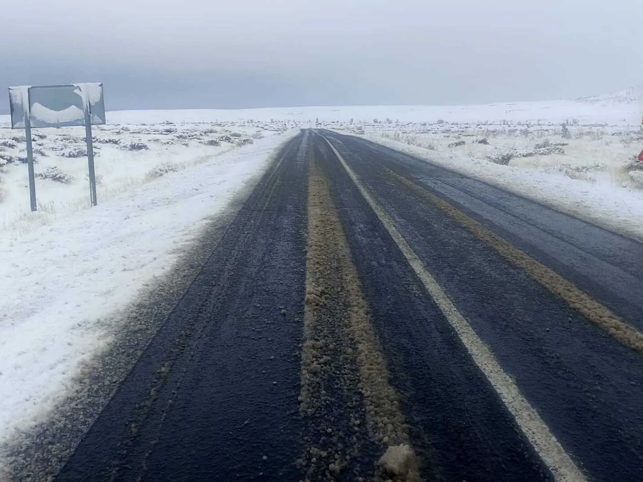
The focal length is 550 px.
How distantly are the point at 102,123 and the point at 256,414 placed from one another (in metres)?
11.0

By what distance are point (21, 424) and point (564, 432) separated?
3.23 m

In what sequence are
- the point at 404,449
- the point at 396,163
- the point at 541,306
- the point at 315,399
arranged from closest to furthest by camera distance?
the point at 404,449, the point at 315,399, the point at 541,306, the point at 396,163

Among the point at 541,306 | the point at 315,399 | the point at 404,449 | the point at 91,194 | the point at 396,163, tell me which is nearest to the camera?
the point at 404,449

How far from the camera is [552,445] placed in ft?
9.46

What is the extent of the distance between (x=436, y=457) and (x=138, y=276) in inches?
182

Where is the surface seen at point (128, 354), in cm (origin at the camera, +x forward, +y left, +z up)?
(432, 148, -87)

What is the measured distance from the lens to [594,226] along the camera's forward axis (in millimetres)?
8819

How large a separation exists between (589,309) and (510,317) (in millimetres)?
809

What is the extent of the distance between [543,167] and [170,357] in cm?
1888

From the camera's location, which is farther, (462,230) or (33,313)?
(462,230)

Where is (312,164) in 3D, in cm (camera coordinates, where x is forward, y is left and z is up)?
(1997, 32, 278)

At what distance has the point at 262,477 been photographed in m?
2.78

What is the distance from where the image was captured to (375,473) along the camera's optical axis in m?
2.74

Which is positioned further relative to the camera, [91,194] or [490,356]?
[91,194]

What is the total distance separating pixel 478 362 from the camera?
3879 millimetres

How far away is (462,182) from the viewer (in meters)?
14.5

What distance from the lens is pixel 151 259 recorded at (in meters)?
7.27

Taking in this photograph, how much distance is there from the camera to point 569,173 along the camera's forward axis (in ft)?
57.9

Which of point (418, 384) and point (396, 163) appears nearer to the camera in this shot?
point (418, 384)

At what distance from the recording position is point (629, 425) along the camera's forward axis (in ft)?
10.1

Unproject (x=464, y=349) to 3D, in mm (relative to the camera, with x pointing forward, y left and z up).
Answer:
(4095, -1081, -822)

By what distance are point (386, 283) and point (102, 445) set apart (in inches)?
132
